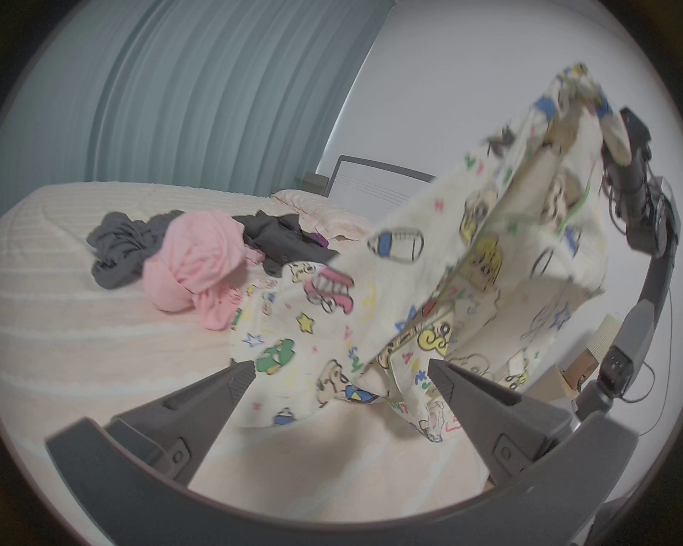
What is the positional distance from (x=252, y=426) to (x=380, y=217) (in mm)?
1084

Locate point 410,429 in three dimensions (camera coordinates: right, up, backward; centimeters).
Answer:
(8.7, -19.4, -17.6)

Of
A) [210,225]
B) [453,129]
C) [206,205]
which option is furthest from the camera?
[453,129]

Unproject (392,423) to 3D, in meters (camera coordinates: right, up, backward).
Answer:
(0.063, -0.182, -0.179)

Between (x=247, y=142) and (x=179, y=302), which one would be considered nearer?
(x=179, y=302)

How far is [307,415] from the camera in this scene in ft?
0.53

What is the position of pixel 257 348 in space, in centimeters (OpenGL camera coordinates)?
(-10.1, -9.2, -20.3)

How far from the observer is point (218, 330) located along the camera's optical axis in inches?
8.39

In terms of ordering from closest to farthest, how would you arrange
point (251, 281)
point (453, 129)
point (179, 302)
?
point (179, 302), point (251, 281), point (453, 129)

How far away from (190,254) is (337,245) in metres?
0.54

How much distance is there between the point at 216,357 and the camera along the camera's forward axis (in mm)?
179

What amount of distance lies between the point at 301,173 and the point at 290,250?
1.50 meters

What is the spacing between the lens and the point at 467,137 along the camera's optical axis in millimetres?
663

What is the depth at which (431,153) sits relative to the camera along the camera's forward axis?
81.6cm

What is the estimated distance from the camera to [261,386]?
168 millimetres

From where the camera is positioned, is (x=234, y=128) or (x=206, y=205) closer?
(x=206, y=205)

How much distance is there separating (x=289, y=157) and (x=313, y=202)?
82.8 centimetres

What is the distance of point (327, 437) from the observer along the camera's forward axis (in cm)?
14.8

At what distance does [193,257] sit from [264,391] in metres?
0.19

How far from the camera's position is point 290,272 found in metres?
0.27

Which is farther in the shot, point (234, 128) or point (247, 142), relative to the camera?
point (247, 142)

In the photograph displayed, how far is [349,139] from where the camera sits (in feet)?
4.09

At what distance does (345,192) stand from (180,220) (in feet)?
3.81
